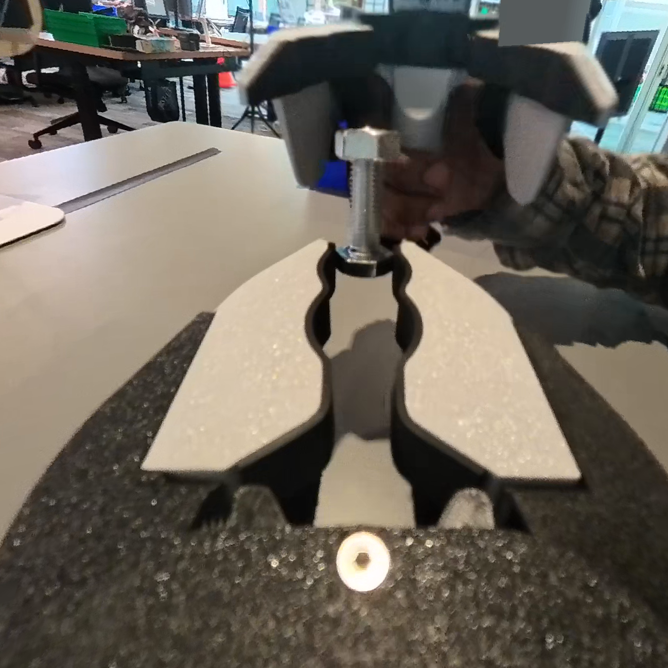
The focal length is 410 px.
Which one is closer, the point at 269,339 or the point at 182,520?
the point at 182,520

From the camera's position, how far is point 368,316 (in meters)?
0.333

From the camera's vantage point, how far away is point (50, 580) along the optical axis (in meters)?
0.059

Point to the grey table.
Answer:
(34, 345)

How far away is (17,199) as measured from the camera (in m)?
0.439

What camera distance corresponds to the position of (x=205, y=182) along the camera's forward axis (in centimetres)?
53.8

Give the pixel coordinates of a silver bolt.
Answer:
(363, 206)

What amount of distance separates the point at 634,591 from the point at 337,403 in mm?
212

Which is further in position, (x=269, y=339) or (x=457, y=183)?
(x=457, y=183)

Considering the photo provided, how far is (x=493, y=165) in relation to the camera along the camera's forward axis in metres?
0.217

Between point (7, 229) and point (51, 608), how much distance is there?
441 mm

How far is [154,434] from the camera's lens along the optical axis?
0.241ft

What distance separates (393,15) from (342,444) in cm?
21.5

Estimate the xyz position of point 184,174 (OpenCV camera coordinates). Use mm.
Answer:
(-201, -224, 559)

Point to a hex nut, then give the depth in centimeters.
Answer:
(368, 144), 10.3 centimeters

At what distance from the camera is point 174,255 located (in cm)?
38.5

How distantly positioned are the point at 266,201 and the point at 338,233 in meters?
0.120

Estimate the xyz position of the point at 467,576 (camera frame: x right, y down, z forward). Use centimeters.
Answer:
(1.6, 2.7, 5.2)

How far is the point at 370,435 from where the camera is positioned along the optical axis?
0.805 feet

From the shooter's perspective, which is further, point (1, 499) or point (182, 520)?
point (1, 499)
